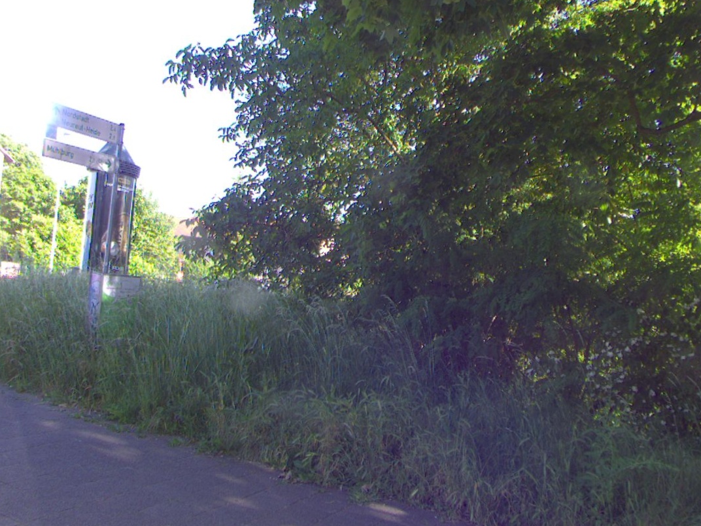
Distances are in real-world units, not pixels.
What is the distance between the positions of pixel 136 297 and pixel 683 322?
18.8ft

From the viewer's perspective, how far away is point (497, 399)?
682cm

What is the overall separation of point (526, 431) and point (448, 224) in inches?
153

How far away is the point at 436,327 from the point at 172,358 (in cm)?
306

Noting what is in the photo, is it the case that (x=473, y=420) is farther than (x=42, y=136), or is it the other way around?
(x=42, y=136)

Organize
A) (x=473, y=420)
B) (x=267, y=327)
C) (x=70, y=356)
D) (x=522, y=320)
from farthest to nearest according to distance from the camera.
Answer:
(x=522, y=320)
(x=267, y=327)
(x=70, y=356)
(x=473, y=420)

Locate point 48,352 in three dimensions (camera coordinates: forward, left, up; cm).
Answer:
(677, 326, -93)

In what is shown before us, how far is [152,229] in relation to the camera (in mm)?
44805

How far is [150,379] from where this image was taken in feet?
21.2

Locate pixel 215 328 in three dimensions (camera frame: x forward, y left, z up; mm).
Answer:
(7644, 1629, -758)

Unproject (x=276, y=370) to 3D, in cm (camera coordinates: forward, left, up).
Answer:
(738, 86, -120)

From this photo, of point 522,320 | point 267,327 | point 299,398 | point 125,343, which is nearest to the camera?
point 299,398

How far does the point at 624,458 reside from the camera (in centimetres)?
473

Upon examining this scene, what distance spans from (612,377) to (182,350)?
14.5 feet

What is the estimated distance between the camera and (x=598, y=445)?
4.73 meters

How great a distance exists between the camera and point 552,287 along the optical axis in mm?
7034

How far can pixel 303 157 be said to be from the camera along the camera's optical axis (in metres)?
9.97

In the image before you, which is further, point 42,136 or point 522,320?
point 522,320

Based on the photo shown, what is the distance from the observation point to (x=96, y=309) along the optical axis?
748 centimetres

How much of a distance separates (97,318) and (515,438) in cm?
449

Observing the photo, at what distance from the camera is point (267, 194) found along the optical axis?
34.3ft

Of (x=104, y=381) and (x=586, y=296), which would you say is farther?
(x=586, y=296)

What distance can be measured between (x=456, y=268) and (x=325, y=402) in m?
2.46
